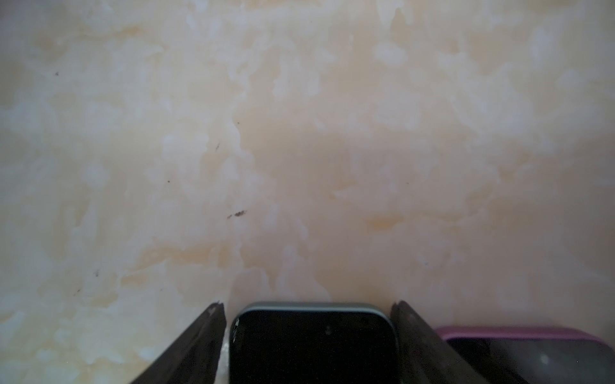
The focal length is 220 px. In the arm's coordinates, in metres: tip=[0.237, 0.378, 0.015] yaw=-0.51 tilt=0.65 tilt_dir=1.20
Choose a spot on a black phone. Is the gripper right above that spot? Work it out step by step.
Black phone: pixel (313, 343)
Going straight down, the gripper lands at: (303, 315)
Gap right in the picture ≈ 0.004 m
Gap up in the picture ≈ -0.010 m
Picture right, in the arm's axes = (cos(yaw), sin(yaw)) = (cos(-0.51), sin(-0.51)) = (0.873, -0.488)
Picture up, in the arm's axes = (-sin(yaw), cos(yaw)) = (0.488, 0.873)
Move = gap right * picture right + gap up * picture up = 0.004 * (0.873, -0.488) + (-0.010) * (0.488, 0.873) = (-0.001, -0.011) m
Target = tip + move = (0.237, 0.378) + (-0.001, -0.011) = (0.236, 0.367) m
Length of the move = sqrt((-0.001)^2 + (-0.011)^2) = 0.011 m
Lined up (within 0.02 m)? 0.011 < 0.02, so yes
